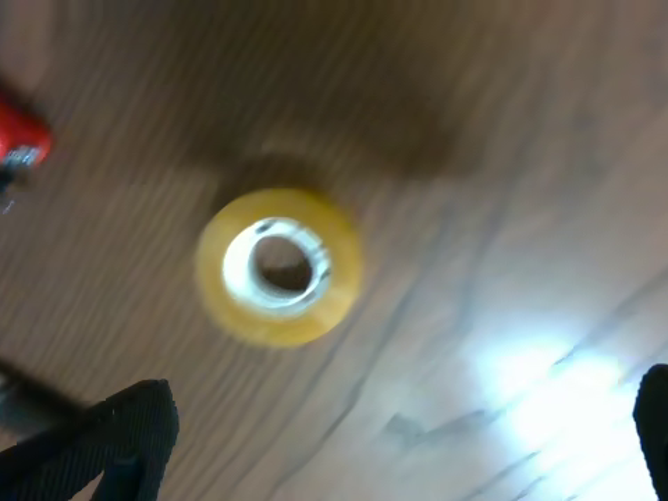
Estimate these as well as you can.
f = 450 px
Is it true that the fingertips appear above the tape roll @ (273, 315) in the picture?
No.

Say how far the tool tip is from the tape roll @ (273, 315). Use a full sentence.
The gap between the jaw tips and the tape roll is about 7.7 cm.

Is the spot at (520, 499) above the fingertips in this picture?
No.

